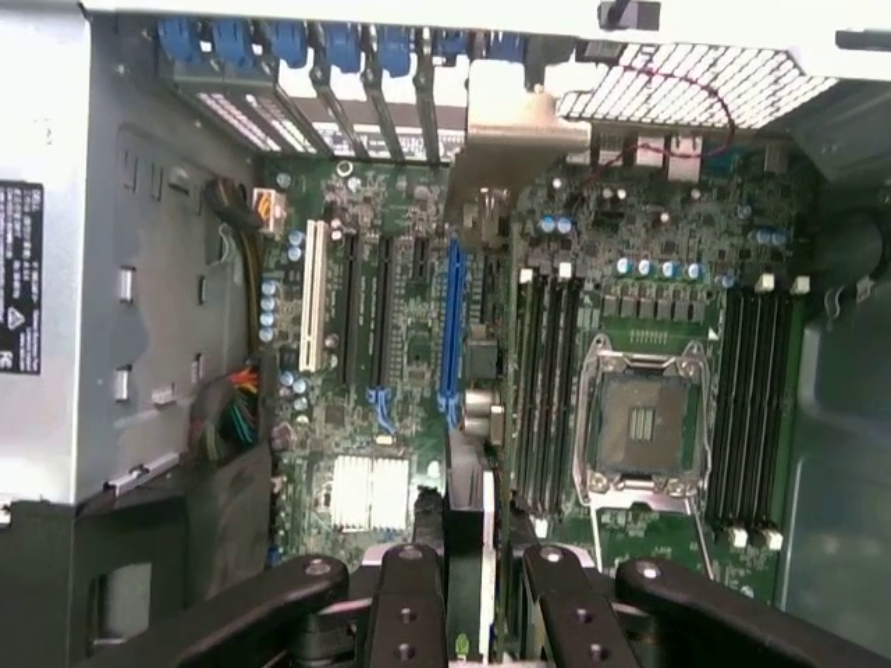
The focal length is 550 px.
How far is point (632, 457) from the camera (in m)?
0.325
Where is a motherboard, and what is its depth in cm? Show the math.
Pixel: (629, 327)
Endpoints: (261, 338), (794, 376)
Apparent span = √((794 - 261)² + (376 - 338)²) = 534 px
Physical span ≈ 31.5 cm
Depth = focal length × physical span / apparent span = 550 × 31.5 / 534 = 32.4 cm
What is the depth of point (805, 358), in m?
0.317
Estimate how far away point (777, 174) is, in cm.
31.6
